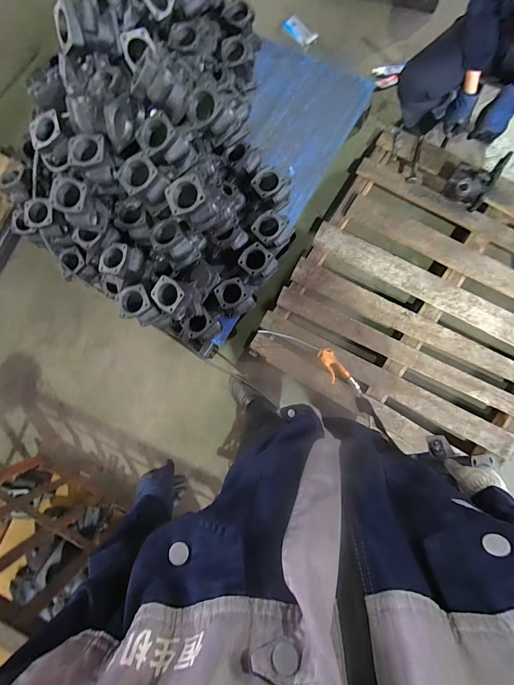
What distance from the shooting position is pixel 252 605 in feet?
0.654

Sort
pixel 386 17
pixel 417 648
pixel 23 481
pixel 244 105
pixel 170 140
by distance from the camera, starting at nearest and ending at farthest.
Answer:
pixel 417 648 < pixel 170 140 < pixel 244 105 < pixel 23 481 < pixel 386 17

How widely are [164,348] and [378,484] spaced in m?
1.284

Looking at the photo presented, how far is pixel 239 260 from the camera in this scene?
1158mm

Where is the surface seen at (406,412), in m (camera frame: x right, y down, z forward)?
(0.541, 0.255, 1.195)

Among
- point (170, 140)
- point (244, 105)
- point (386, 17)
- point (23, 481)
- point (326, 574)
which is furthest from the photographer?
point (386, 17)

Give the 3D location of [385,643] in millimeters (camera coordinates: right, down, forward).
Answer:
(69, 163, 178)

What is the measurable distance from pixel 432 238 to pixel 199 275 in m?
0.863

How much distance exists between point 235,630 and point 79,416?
153.3 centimetres

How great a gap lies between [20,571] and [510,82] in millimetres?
2372

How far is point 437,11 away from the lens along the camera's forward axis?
1.453 m

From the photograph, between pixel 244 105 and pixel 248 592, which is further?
pixel 244 105

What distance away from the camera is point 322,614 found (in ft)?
0.581

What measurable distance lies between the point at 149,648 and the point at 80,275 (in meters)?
1.309

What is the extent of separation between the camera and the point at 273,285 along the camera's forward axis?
1.421 meters

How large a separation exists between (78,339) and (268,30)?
5.447ft

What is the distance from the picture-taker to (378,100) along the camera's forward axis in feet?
4.550

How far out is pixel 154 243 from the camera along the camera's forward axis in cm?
102.5

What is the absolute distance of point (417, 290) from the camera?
1.210m

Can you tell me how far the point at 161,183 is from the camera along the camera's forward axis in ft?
3.066

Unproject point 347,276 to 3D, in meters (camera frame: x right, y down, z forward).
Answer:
(0.382, -0.281, 1.398)

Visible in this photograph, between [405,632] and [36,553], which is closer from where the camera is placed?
[405,632]

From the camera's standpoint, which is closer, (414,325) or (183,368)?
(414,325)
